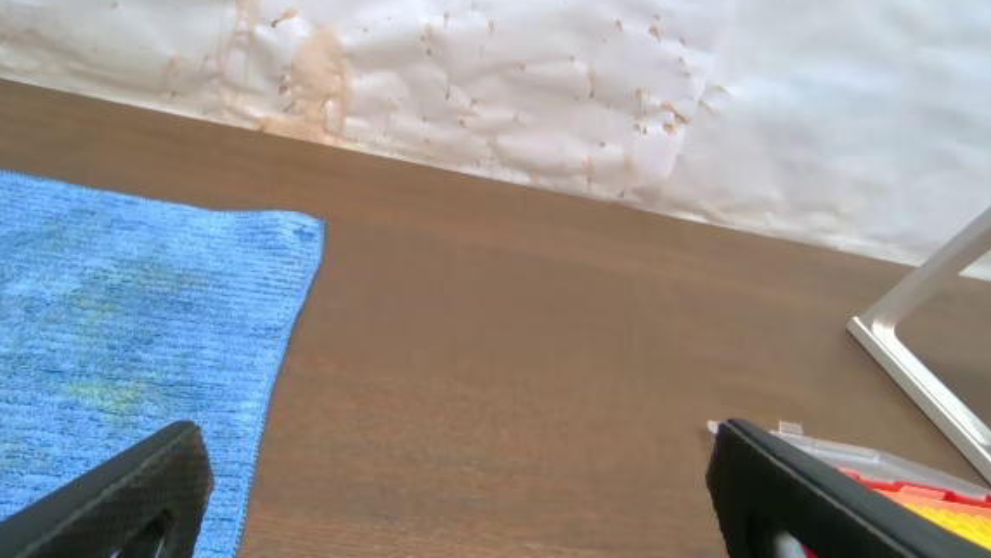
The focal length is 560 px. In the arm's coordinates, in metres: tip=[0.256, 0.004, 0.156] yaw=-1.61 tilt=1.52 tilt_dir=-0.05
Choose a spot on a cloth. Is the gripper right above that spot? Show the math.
Cloth: at (104, 304)
Spot straight below the gripper: below the picture
Gap right in the picture ≈ -0.186 m
Gap up in the picture ≈ 0.196 m
Picture right, in the arm's axes = (cos(yaw), sin(yaw)) = (cos(-1.61), sin(-1.61)) = (-0.039, -0.999)
Picture up, in the arm's axes = (-sin(yaw), cos(yaw)) = (0.999, -0.039)
Move = gap right × picture right + gap up × picture up = -0.186 × (-0.039, -0.999) + 0.196 × (0.999, -0.039) = (0.203, 0.178) m
New position = tip + move = (0.256, 0.004) + (0.203, 0.178) = (0.459, 0.182) m
Distance to move = √(0.203² + 0.178²) = 0.270 m
Lined up (within 0.02 m)? 0.270 ≥ 0.02, so no
